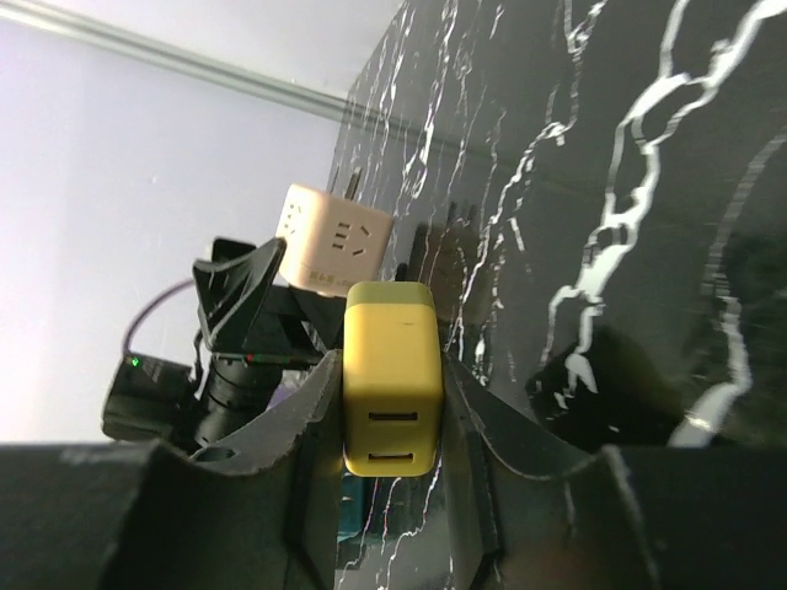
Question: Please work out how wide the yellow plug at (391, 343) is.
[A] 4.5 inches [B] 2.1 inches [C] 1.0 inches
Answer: C

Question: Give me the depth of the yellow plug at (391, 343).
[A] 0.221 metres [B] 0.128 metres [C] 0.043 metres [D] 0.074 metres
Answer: B

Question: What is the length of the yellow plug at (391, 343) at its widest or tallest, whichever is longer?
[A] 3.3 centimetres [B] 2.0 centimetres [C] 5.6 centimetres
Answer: C

